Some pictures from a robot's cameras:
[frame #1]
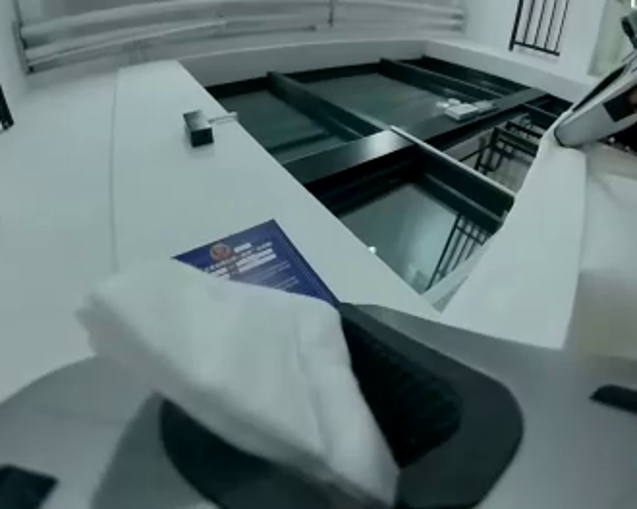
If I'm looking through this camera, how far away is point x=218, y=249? The camera is 0.65 m from point x=218, y=249.
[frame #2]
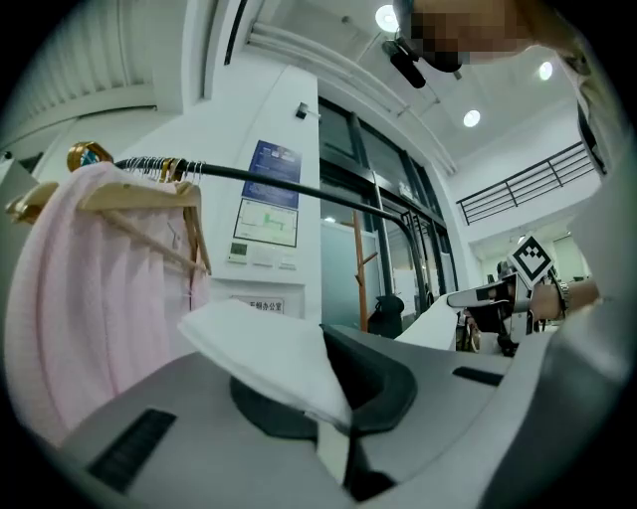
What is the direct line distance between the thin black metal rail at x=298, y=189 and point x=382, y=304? The distance is about 1.06 m.
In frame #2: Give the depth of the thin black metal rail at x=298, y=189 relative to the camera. Roughly 0.37 m from the viewpoint.
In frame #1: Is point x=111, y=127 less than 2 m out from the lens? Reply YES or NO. YES
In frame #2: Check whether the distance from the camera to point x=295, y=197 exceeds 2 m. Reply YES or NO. NO
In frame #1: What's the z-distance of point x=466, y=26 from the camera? The camera is 3.58 m from point x=466, y=26.
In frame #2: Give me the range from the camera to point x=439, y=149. 3.02 m.
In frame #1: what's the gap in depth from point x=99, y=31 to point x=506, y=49 Point x=506, y=49 sits 1.56 m further back.
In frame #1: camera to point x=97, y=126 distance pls Roughly 1.11 m from the viewpoint.
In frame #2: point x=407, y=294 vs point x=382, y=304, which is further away Point x=407, y=294 is further.
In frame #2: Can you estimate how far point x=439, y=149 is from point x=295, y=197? It's about 4.93 m.
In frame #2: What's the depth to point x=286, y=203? Its depth is about 0.78 m.
